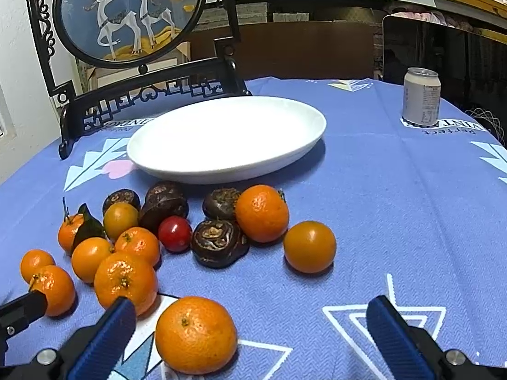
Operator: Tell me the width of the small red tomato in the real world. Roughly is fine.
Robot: To grasp the small red tomato, the gripper must open about 3 cm.
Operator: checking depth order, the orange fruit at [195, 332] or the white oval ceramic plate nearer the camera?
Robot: Checking the orange fruit at [195, 332] against the white oval ceramic plate, the one with less depth is the orange fruit.
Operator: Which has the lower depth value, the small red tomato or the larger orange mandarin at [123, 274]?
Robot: Of the small red tomato and the larger orange mandarin at [123, 274], the shallower in depth is the larger orange mandarin.
